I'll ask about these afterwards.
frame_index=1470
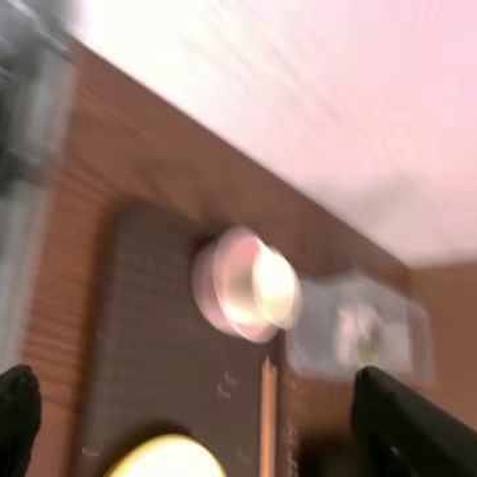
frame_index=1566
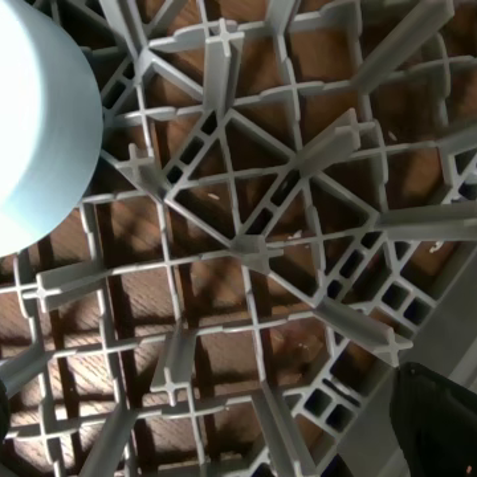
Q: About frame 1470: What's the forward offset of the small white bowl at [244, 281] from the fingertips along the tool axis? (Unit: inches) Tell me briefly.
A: 12.1 inches forward.
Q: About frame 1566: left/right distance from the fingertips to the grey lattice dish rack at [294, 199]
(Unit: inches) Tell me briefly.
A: Should be 2.1 inches right.
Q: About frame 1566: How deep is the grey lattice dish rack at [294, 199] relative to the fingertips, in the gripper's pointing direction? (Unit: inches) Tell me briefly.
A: Close to 5.5 inches.
